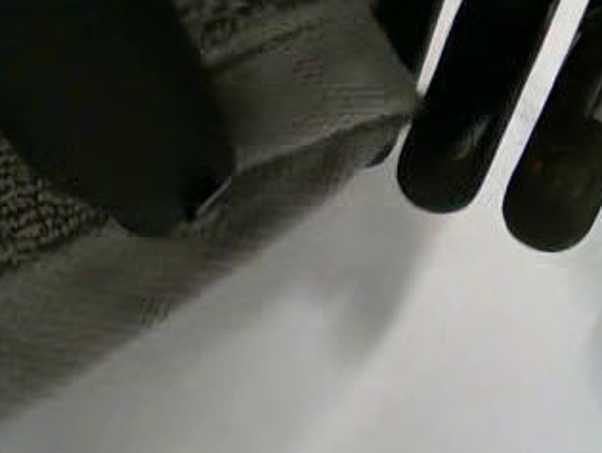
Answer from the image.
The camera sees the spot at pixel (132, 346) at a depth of 14.3 cm.
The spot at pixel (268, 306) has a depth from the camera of 16.2 cm.
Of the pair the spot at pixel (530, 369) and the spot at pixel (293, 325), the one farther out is the spot at pixel (530, 369).
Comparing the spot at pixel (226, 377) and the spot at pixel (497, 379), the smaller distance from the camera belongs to the spot at pixel (226, 377).
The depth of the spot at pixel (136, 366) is 14.2 cm.
